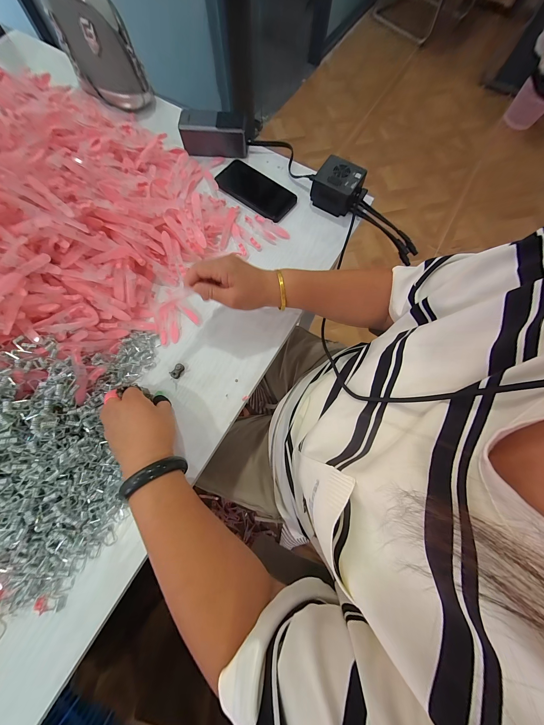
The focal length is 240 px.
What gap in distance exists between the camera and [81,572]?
12.04 inches

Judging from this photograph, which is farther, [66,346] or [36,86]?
[36,86]

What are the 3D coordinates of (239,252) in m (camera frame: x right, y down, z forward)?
(-0.059, -0.196, 0.427)

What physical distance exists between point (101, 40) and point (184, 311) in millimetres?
520

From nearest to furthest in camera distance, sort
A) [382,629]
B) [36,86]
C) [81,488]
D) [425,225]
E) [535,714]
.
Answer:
1. [535,714]
2. [382,629]
3. [81,488]
4. [36,86]
5. [425,225]

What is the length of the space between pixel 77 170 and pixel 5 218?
139mm

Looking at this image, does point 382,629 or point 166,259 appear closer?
point 382,629

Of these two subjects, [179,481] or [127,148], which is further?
[127,148]

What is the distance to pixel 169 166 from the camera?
472 millimetres

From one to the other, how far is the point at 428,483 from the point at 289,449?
225 millimetres

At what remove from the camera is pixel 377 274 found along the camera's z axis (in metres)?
0.352

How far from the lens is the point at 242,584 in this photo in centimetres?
22.8

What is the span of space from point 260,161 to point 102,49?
1.095 ft

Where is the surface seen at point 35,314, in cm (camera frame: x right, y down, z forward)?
(-32.5, -6.6, 32.8)

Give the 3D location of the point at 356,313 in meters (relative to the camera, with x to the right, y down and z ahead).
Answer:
(0.130, -0.076, 0.366)

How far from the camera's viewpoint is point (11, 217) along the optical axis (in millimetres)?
312

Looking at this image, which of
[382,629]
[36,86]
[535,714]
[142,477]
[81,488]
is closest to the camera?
[535,714]

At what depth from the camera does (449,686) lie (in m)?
0.121

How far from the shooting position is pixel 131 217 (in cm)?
38.0

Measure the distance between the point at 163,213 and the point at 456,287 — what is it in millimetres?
439

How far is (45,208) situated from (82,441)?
326mm

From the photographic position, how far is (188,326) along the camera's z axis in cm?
39.7

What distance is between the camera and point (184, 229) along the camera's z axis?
0.402m
